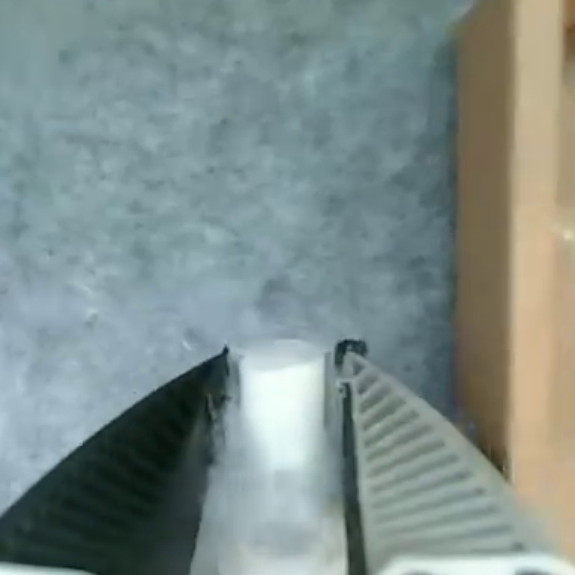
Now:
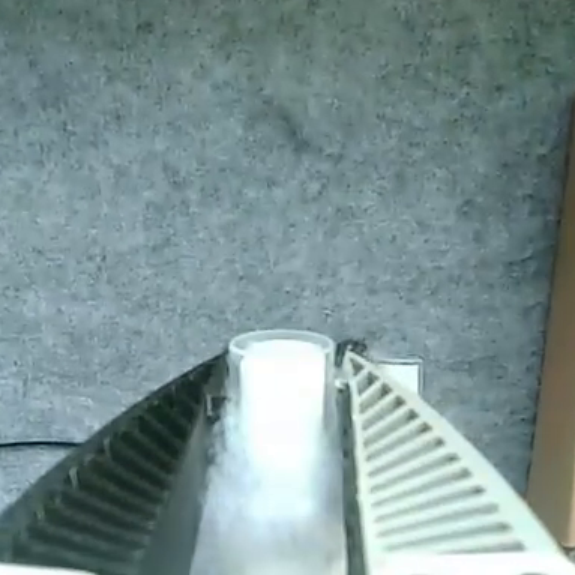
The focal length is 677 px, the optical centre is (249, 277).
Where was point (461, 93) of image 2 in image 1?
[226, 71]
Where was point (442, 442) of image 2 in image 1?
on the gripper
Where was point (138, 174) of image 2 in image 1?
out of view
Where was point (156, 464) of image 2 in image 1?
on the gripper
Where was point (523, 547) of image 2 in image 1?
on the gripper
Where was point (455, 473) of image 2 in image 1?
on the gripper
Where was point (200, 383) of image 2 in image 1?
on the gripper
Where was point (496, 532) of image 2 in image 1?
on the gripper
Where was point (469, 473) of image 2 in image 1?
on the gripper
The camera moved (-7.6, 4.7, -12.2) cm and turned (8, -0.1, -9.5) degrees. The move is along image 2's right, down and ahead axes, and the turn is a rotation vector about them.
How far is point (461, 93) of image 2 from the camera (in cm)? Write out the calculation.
Match in image 1: (226, 71)
Lens distortion: small
With the camera's turn undone = (226, 71) rotated by (-8, 0.1, 9.5) degrees = (253, 169)
Parallax in x = 253 - 461 = -208 px
Pixels from centre = 253 - 249 = 4 px
Depth = (focal length · move right - pixels from centre · move ahead) / parallax = (677 · (-7.6) - 4 · (-12.2)) / (-208) = (-5145.2 - (-48.8)) / (-208) = -5096.4 / (-208) = 24.5 cm
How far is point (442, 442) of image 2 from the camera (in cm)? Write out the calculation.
Match in image 1: it moves with the camera, so can't triangulate
Depth ≈ 10.6 cm
